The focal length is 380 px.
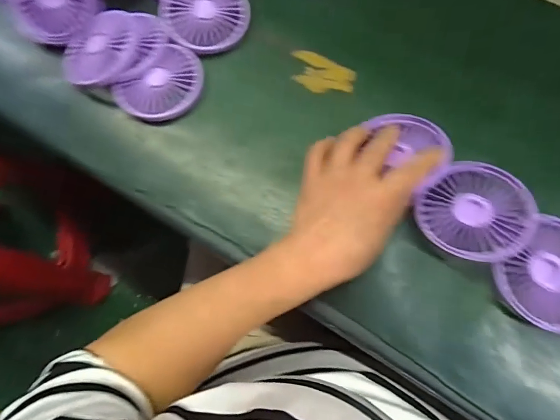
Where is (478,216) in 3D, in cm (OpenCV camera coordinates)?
(16.5, 0.4, 31.5)

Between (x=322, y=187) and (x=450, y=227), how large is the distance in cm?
11.3

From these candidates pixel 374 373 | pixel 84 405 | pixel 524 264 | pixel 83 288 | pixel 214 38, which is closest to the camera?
pixel 84 405

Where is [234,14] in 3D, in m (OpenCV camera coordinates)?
(-0.048, -0.211, 0.389)

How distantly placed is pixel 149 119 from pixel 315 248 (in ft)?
0.713

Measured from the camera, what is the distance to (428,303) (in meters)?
0.325

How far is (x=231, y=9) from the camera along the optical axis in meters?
0.390

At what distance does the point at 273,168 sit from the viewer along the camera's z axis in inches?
15.19

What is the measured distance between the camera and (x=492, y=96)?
1.767ft

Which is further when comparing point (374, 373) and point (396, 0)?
point (396, 0)

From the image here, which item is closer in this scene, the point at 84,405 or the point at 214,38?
the point at 84,405

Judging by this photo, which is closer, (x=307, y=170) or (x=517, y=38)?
(x=307, y=170)

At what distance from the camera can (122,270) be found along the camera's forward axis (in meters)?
1.065

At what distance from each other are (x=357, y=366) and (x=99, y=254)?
876 millimetres

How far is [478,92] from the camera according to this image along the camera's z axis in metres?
0.556

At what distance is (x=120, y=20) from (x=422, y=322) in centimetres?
41.7

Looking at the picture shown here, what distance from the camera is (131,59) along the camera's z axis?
1.214 ft

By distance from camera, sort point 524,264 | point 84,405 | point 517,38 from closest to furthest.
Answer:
1. point 84,405
2. point 524,264
3. point 517,38

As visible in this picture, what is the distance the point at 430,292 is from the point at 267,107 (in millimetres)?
241

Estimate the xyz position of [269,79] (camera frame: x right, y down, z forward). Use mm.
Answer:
(-11, -144, 403)

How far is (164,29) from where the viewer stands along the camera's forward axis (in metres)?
0.381

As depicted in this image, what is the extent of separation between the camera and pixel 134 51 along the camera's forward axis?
0.367 meters

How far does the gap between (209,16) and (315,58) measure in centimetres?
12.4
